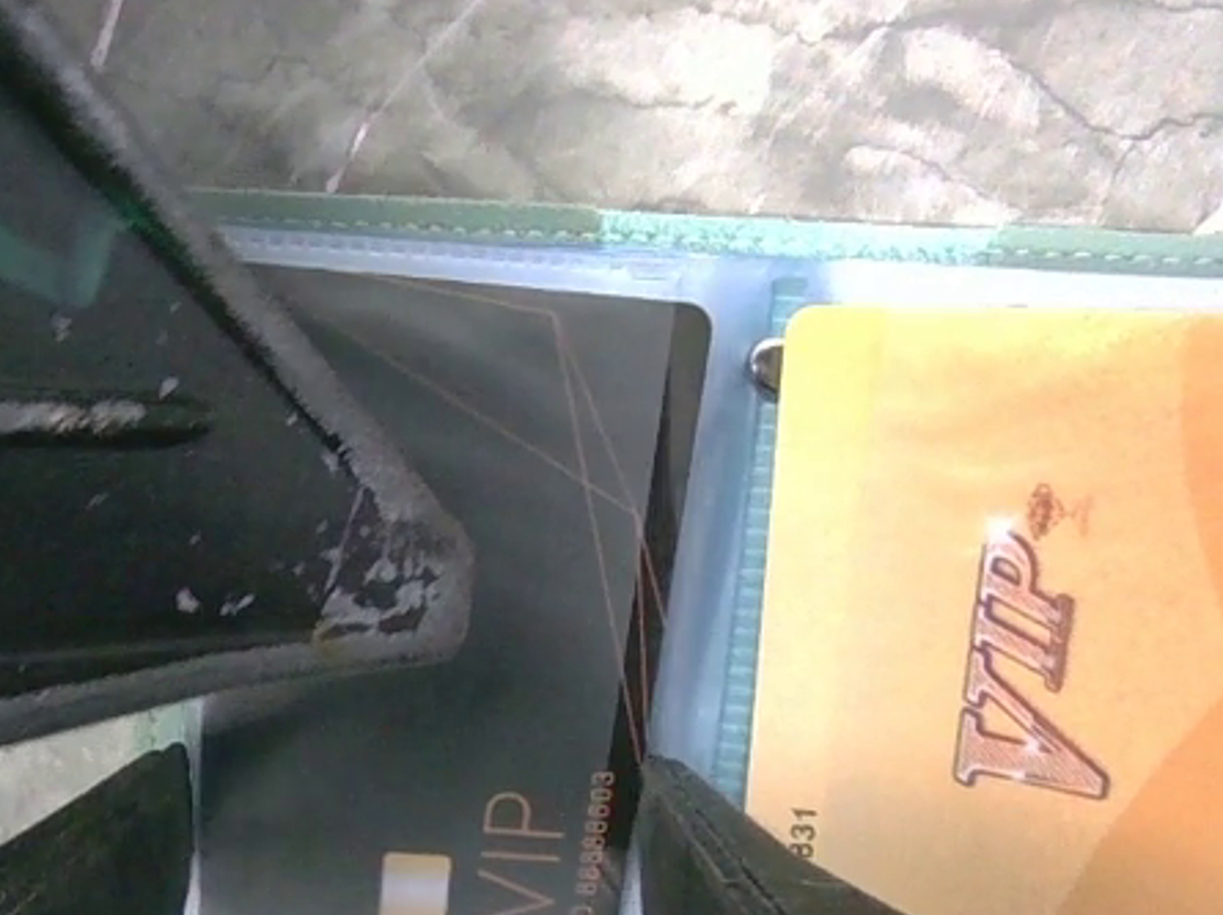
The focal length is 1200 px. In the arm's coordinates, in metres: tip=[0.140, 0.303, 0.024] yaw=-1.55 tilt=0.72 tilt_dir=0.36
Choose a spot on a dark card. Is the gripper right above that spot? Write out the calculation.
Dark card: at (413, 789)
Where the gripper would land: (409, 781)
Error right in the picture: about 0.001 m
Error up in the picture: about -0.001 m
Picture right, in the arm's axes = (cos(yaw), sin(yaw)) = (cos(-1.55), sin(-1.55)) = (0.021, -1.000)
Picture up, in the arm's axes = (-sin(yaw), cos(yaw)) = (1.000, 0.021)
Move = error right * picture right + error up * picture up = 0.001 * (0.021, -1.000) + (-0.001) * (1.000, 0.021) = (-0.001, -0.001) m
Target = tip + move = (0.140, 0.303) + (-0.001, -0.001) = (0.139, 0.302) m
Length of the move = sqrt((-0.001)^2 + (-0.001)^2) = 0.001 m
Lined up (within 0.02 m)? 0.001 < 0.02, so yes
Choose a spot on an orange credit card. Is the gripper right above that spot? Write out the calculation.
Orange credit card: at (1062, 473)
Where the gripper would land: (409, 781)
Error right in the picture: about 0.071 m
Error up in the picture: about 0.040 m
Picture right, in the arm's axes = (cos(yaw), sin(yaw)) = (cos(-1.55), sin(-1.55)) = (0.021, -1.000)
Picture up, in the arm's axes = (-sin(yaw), cos(yaw)) = (1.000, 0.021)
Move = error right * picture right + error up * picture up = 0.071 * (0.021, -1.000) + 0.040 * (1.000, 0.021) = (0.041, -0.070) m
Target = tip + move = (0.140, 0.303) + (0.041, -0.070) = (0.181, 0.233) m
Length of the move = sqrt(0.041^2 + (-0.070)^2) = 0.081 m
Lined up (within 0.02 m)? 0.081 >= 0.02, so no
